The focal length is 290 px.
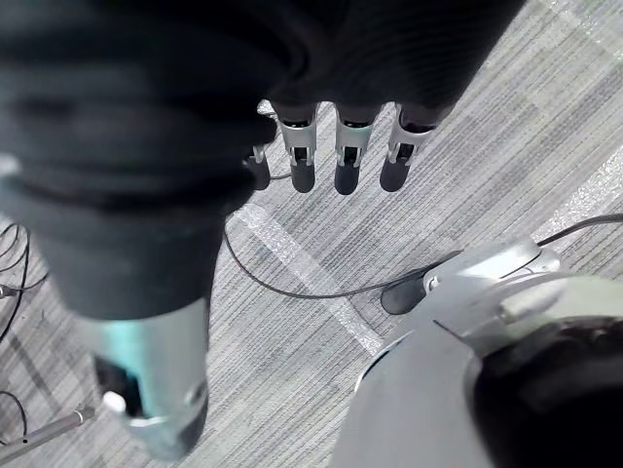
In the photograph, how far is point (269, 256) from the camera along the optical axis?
65.5cm

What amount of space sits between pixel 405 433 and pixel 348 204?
538mm

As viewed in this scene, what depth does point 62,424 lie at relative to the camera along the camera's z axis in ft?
2.240

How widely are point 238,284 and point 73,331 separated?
0.494 m

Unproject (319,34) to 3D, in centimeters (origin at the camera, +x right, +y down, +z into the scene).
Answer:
(0.3, -4.0, 5.7)

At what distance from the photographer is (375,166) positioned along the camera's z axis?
601 mm

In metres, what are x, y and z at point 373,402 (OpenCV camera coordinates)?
(0.031, 0.069, 0.131)

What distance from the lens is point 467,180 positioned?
556 millimetres

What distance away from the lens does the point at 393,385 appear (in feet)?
0.420

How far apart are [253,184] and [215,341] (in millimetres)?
690

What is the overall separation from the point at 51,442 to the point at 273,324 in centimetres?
76.9

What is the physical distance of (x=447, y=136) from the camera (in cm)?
56.5

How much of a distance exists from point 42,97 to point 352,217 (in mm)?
587

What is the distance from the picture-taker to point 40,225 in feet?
0.171

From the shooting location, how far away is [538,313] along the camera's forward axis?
11.9 centimetres

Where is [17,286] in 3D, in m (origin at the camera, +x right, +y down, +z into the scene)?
(-0.820, 0.116, 0.842)

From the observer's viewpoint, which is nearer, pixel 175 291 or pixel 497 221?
pixel 175 291

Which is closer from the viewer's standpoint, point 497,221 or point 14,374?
point 497,221

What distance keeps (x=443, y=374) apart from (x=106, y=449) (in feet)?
3.210

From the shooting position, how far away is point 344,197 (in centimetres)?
61.7

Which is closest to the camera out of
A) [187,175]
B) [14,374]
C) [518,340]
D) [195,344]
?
[187,175]

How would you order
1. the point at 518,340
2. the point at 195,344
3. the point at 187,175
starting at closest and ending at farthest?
the point at 187,175, the point at 195,344, the point at 518,340

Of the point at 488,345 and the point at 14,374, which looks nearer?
the point at 488,345
